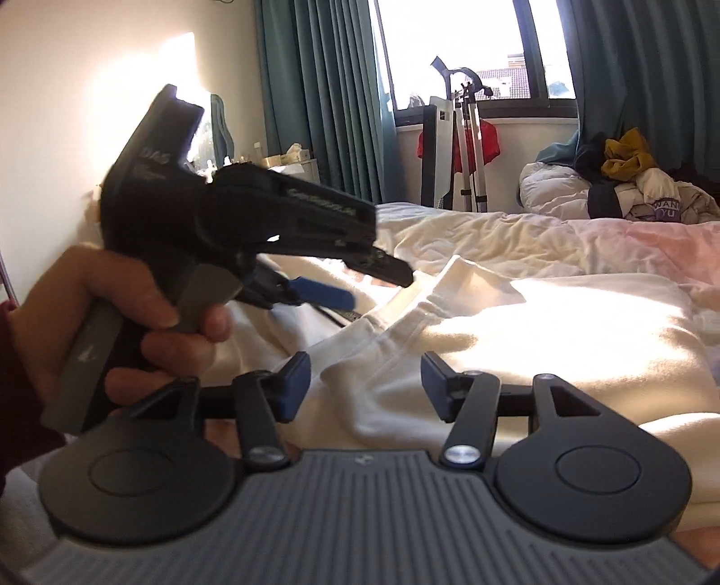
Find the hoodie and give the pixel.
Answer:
(495, 324)

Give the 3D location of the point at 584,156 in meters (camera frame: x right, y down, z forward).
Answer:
(0.800, -0.454, 0.983)

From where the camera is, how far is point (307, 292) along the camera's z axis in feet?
0.81

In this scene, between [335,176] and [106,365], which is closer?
[106,365]

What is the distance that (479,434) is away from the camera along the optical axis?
6.3cm

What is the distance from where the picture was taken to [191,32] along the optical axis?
131.6cm

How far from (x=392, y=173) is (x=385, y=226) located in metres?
1.25

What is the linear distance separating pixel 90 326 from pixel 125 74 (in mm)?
1763

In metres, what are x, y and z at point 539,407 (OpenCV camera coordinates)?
(0.042, 0.030, 0.069)

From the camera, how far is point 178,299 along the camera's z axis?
0.433 ft

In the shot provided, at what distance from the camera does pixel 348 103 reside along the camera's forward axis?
5.411 feet

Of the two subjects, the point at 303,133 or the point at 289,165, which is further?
the point at 303,133

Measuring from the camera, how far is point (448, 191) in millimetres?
1262

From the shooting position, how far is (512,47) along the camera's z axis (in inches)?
51.82

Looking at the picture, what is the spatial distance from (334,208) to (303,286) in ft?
0.36

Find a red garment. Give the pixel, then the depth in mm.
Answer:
(468,149), 1306 mm

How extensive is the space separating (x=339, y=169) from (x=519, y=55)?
48.03 inches

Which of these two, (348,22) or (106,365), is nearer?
(106,365)

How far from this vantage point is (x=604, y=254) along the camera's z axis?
0.39 metres
